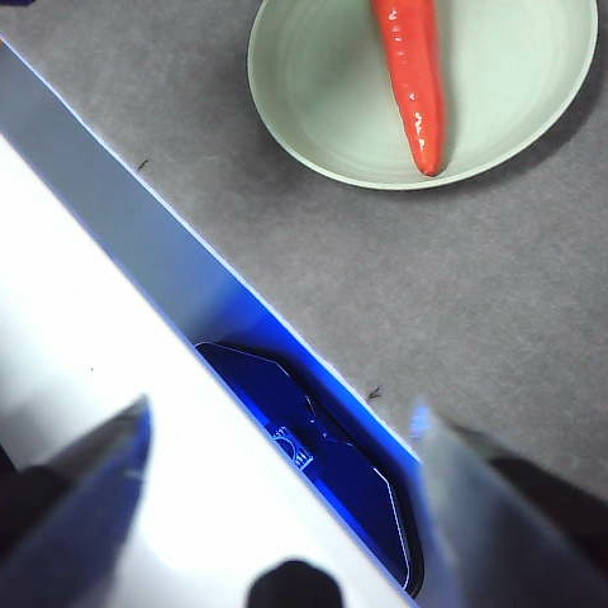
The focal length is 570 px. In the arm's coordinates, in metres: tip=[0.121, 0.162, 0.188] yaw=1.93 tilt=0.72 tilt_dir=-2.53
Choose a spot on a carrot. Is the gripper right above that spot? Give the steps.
Carrot: pixel (407, 22)
Going straight down, the gripper lands at: (355, 457)
Gap right in the image ≈ 0.039 m
Gap up in the image ≈ 0.238 m
Image right, in the arm's axes = (cos(yaw), sin(yaw)) = (cos(1.93), sin(1.93)) = (-0.352, 0.936)
Image up, in the arm's axes = (-sin(yaw), cos(yaw)) = (-0.936, -0.352)
Move = gap right · image right + gap up · image up = 0.039 · (-0.352, 0.936) + 0.238 · (-0.936, -0.352) = (-0.236, -0.047) m
New position = tip + move = (0.121, 0.162) + (-0.236, -0.047) = (-0.115, 0.115) m
Length of the move = √((-0.236)² + (-0.047)²) = 0.241 m
Lined up (within 0.02 m)? 0.241 ≥ 0.02, so no
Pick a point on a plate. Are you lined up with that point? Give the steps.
Plate: pixel (517, 56)
Going straight down, the gripper lands at: (355, 457)
Gap right in the image ≈ 0.102 m
Gap up in the image ≈ 0.227 m
Image right, in the arm's axes = (cos(yaw), sin(yaw)) = (cos(1.93), sin(1.93)) = (-0.352, 0.936)
Image up, in the arm's axes = (-sin(yaw), cos(yaw)) = (-0.936, -0.352)
Move = gap right · image right + gap up · image up = 0.102 · (-0.352, 0.936) + 0.227 · (-0.936, -0.352) = (-0.248, 0.016) m
New position = tip + move = (0.121, 0.162) + (-0.248, 0.016) = (-0.127, 0.178) m
Length of the move = √((-0.248)² + 0.016²) = 0.249 m
Lined up (within 0.02 m)? 0.249 ≥ 0.02, so no
